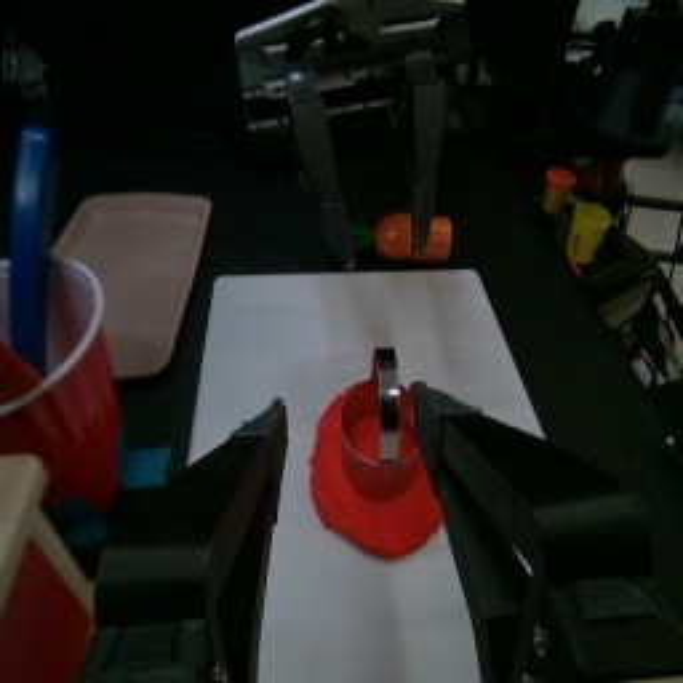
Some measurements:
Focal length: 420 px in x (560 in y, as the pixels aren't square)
Operator: Say the depth of the spot at column 430, row 318. [cm] Reply in plain English.
Robot: About 41.1 centimeters.
Operator: How far apart are the spot at column 366, row 590 and the spot at column 241, row 644 in real space, point to point, in cm? Reply in plain English.
Robot: Around 18.6 centimeters.
Operator: Estimate the camera's range to the spot at column 366, row 590. [cm] Reply in plain English.
Robot: 26.8 centimeters, roughly.
Operator: Can you tell how far the spot at column 241, row 644 is from the camera, in cm? Reply in plain English.
Robot: Close to 9.8 centimeters.
